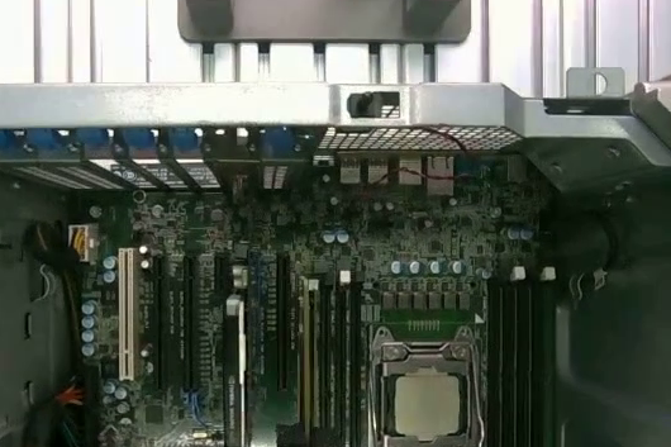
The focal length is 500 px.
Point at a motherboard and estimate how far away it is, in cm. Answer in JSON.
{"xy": [332, 307], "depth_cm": 33.7}
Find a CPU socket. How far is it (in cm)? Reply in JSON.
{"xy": [424, 383], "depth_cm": 33.3}
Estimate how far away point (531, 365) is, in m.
0.340
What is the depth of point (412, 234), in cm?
34.1
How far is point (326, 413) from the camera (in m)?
0.337
